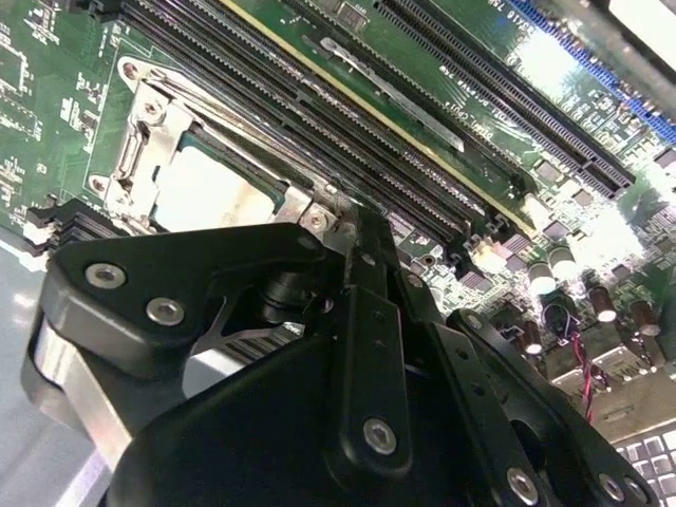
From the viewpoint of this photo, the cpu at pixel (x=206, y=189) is 0.16 metres away.
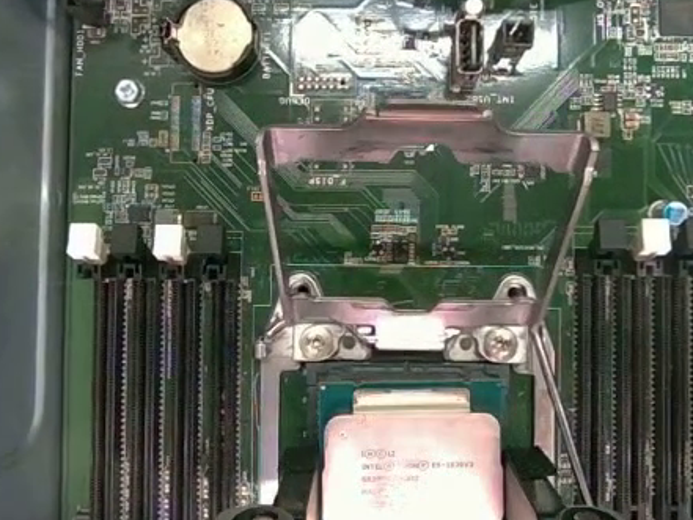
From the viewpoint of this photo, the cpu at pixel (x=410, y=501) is 0.14 metres away.
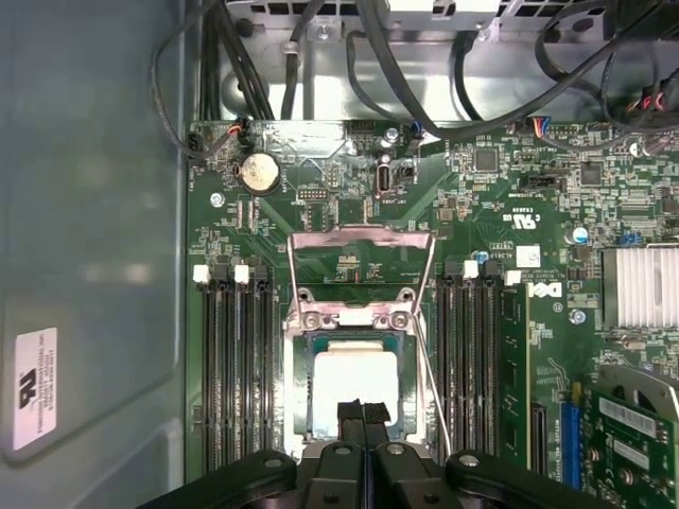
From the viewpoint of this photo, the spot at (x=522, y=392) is 0.20 metres away.
